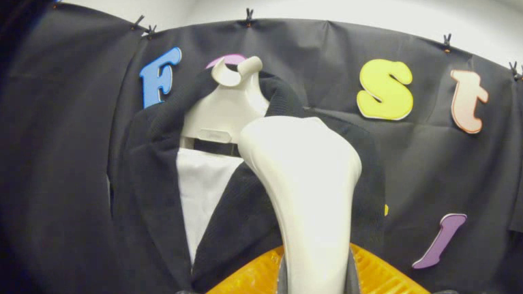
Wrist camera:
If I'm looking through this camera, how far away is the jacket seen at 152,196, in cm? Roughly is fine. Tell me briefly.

The z-distance from the camera to the jacket seen at 152,196 is 25 centimetres.

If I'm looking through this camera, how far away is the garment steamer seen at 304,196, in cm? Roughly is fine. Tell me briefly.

The z-distance from the camera to the garment steamer seen at 304,196 is 12 centimetres.

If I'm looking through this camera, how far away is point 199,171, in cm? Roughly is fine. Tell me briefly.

The z-distance from the camera to point 199,171 is 25 centimetres.

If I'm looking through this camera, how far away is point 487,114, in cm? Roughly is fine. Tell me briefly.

The z-distance from the camera to point 487,114 is 47 centimetres.

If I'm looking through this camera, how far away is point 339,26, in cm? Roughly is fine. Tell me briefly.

The z-distance from the camera to point 339,26 is 68 centimetres.

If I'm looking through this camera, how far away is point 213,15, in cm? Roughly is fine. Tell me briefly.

The z-distance from the camera to point 213,15 is 88 centimetres.

